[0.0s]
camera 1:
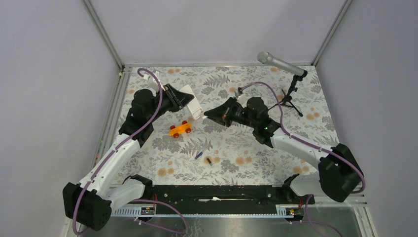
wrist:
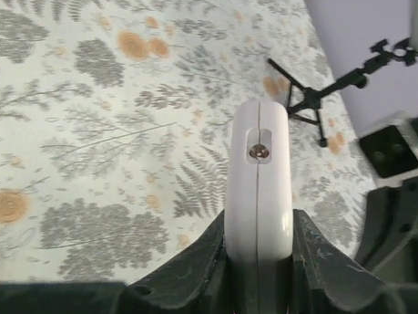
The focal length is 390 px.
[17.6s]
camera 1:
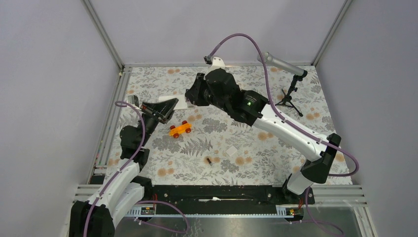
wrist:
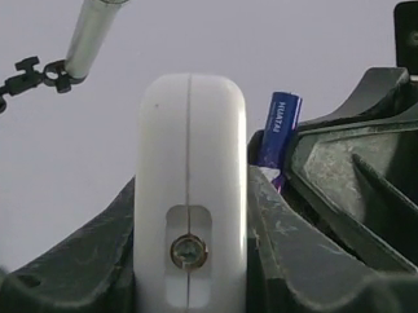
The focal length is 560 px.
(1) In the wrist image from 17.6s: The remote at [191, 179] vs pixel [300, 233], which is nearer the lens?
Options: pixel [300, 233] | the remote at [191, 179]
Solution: the remote at [191, 179]
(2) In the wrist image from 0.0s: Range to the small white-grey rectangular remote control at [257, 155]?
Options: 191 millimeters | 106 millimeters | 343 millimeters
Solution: 106 millimeters
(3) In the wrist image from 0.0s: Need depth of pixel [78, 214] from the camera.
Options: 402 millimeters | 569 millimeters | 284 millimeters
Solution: 402 millimeters
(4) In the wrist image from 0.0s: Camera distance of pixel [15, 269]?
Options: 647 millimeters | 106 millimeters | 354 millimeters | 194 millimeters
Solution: 354 millimeters
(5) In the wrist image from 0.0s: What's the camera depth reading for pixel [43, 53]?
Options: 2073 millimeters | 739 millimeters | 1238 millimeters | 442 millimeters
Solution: 442 millimeters
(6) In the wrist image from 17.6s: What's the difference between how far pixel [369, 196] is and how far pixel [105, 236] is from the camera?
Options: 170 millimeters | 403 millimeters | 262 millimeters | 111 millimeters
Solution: 111 millimeters
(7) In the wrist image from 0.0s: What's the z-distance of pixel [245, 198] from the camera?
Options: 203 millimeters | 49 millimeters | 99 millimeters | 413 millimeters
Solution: 99 millimeters
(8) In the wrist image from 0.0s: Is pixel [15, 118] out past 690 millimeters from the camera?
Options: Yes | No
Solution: No
